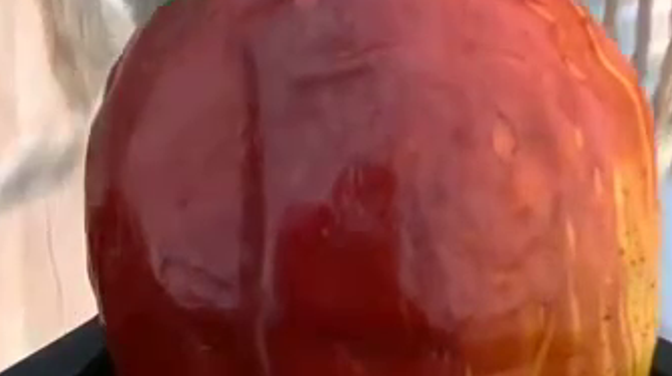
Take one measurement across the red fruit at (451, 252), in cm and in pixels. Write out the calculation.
Actual span ≈ 6.3 cm
Edges: (91, 252), (656, 252)
Span in pixels = 656 − 91 = 565 px
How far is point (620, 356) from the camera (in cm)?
6.9
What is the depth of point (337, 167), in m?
0.064
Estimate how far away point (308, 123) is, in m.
0.064
